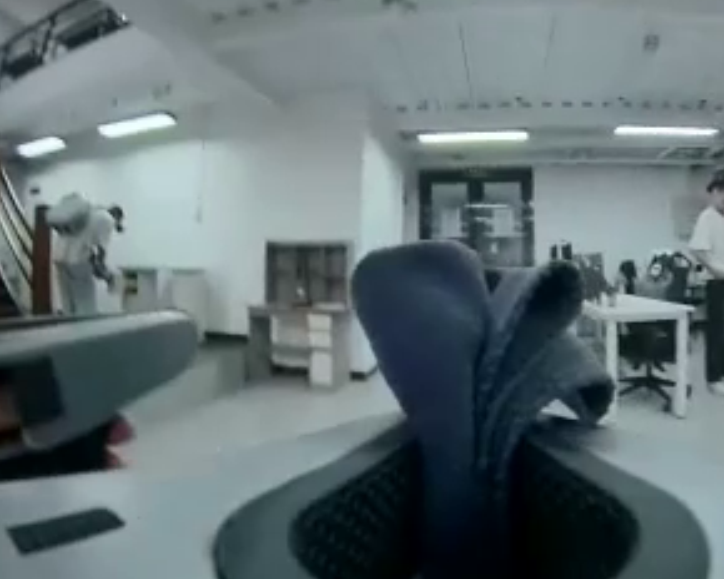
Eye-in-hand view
distance camera to the spot at pixel (423, 11) (m): 1.97
the spot at pixel (233, 26)-to-spot at pixel (310, 283) depth gap (m): 1.14
the spot at pixel (525, 98) depth value (m): 3.44
viewer distance to the spot at pixel (275, 53) (m): 3.00
